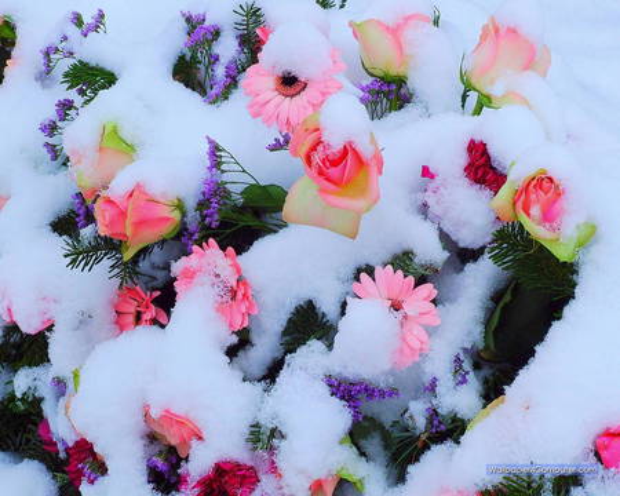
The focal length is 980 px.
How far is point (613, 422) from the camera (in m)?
0.702
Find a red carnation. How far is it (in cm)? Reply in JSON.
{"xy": [482, 167], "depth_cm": 79.0}
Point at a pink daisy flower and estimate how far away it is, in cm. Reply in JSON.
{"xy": [288, 93], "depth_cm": 82.8}
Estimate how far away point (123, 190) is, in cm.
79.6
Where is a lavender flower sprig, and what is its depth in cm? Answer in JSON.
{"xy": [357, 394], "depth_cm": 77.4}
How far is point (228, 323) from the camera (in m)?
0.804
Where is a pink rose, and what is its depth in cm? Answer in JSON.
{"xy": [332, 182], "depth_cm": 73.2}
